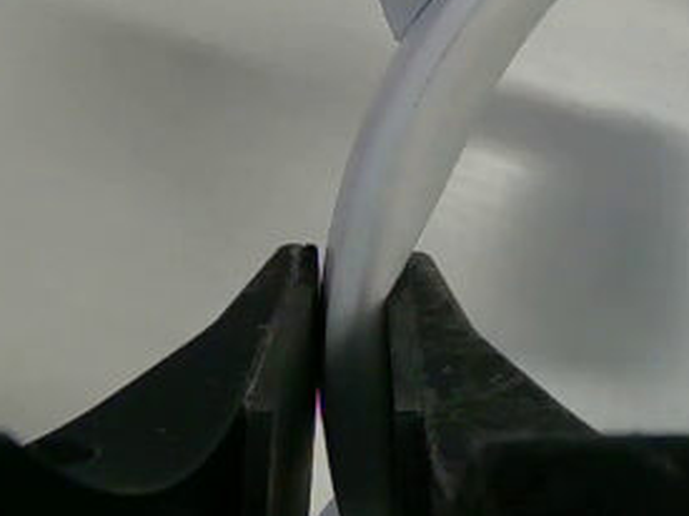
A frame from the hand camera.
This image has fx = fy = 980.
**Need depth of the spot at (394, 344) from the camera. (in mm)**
103 millimetres

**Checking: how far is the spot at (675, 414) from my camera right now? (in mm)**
279 millimetres

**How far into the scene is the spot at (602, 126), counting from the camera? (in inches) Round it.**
11 inches

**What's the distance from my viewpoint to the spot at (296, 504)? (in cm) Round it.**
11 centimetres

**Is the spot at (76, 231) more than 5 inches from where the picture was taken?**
Yes

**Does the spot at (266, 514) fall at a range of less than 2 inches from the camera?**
No

